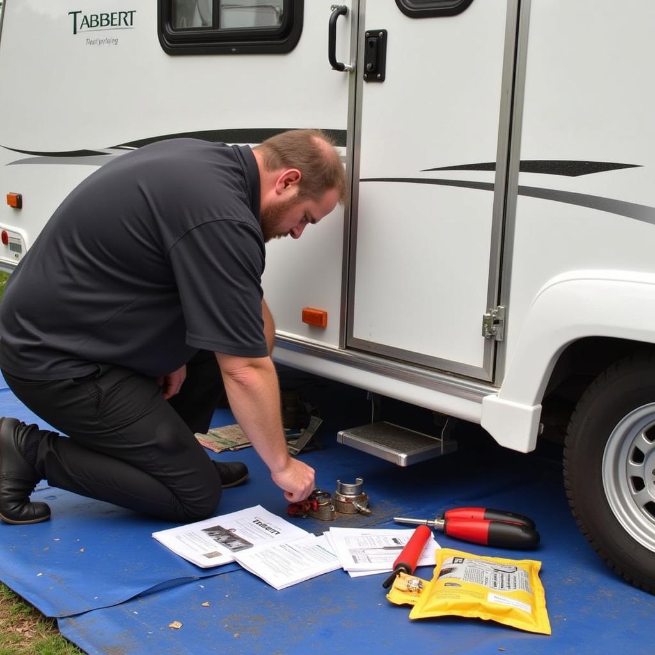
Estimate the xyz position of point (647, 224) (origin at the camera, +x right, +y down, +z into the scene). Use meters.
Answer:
(0.91, -0.29, 2.53)

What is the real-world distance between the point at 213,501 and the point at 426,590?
34.9 inches

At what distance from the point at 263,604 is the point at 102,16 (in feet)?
9.63

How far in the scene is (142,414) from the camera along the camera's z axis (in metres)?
3.06

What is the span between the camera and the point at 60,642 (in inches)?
95.6

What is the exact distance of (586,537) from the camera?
2.84 m

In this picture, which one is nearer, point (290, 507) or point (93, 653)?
point (93, 653)

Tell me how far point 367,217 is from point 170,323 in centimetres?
83

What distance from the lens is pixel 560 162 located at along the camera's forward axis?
2.70m

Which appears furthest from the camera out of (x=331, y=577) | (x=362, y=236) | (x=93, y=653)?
(x=362, y=236)

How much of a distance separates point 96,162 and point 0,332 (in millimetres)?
1508

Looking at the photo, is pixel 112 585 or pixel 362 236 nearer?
pixel 112 585

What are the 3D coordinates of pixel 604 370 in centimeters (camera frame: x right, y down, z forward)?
(89, 14, 288)

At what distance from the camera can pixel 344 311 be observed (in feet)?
11.3

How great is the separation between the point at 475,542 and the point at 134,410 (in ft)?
4.06

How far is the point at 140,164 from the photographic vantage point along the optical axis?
116 inches

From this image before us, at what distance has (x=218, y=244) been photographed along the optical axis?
9.05 feet

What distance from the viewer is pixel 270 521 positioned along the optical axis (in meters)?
3.12

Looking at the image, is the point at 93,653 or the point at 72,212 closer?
the point at 93,653

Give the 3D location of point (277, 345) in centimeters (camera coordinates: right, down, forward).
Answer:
(-21, 8, 375)

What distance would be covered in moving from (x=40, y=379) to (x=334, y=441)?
1523mm

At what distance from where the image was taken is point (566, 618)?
2578 mm

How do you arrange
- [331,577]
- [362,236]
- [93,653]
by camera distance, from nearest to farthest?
[93,653]
[331,577]
[362,236]
